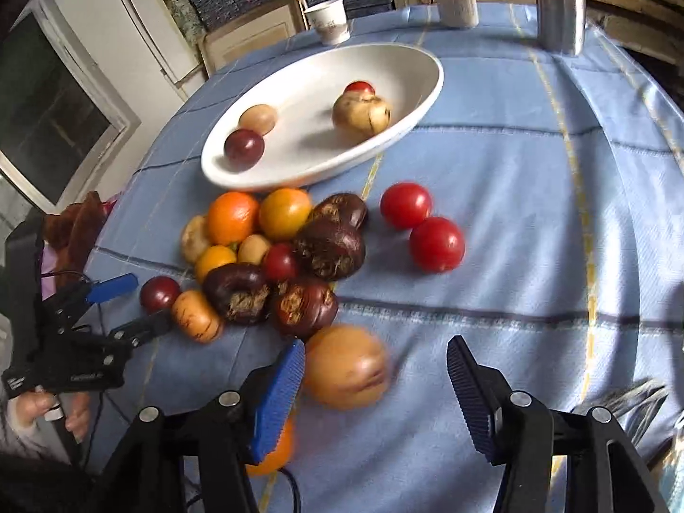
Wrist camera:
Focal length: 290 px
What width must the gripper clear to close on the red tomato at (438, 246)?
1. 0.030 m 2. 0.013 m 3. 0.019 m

1.

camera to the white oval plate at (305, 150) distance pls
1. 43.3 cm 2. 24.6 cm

2.

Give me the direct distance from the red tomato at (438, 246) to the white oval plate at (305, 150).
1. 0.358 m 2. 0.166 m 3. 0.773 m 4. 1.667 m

2.

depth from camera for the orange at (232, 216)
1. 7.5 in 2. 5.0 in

1.

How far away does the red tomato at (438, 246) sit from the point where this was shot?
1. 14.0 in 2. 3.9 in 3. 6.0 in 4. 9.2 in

3.

